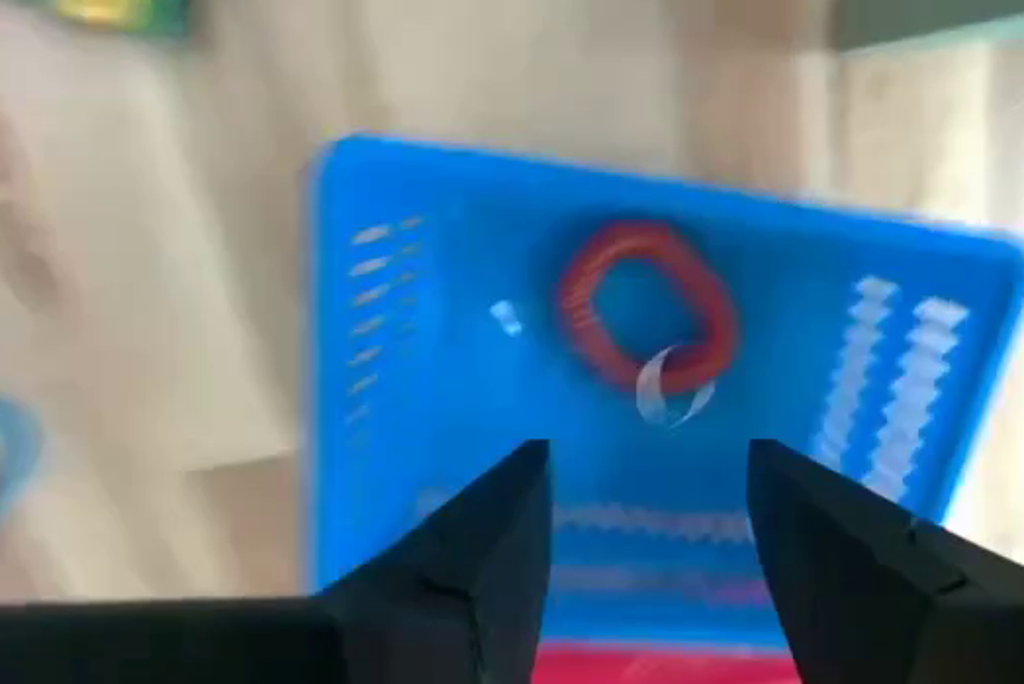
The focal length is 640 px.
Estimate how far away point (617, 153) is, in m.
0.18
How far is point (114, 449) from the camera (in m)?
0.19
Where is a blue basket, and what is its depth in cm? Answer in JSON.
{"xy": [878, 300], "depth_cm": 18.2}
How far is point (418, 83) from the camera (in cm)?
16.9
